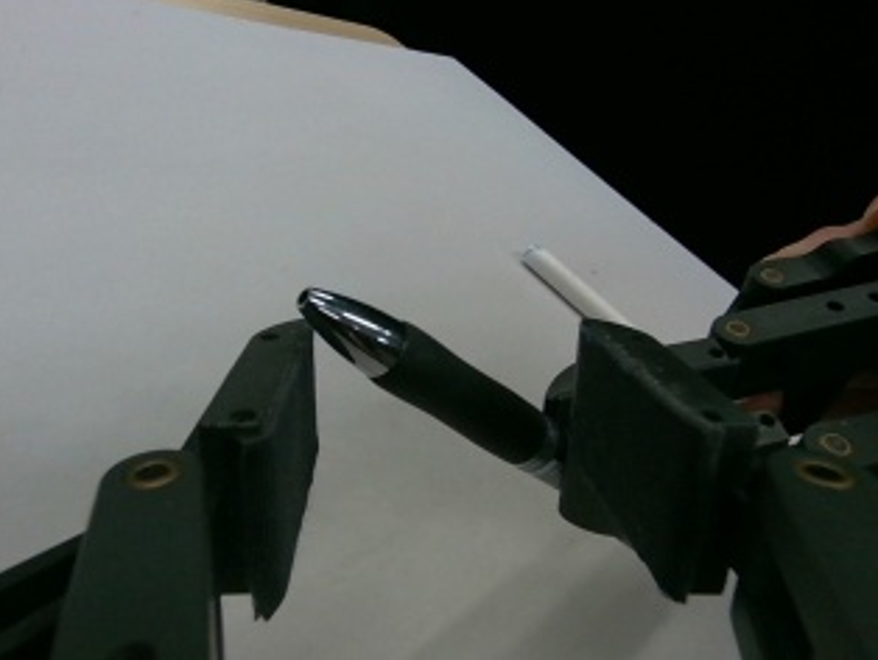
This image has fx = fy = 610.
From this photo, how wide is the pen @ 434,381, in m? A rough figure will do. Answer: 0.01 m
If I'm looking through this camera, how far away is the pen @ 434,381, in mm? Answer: 99 mm
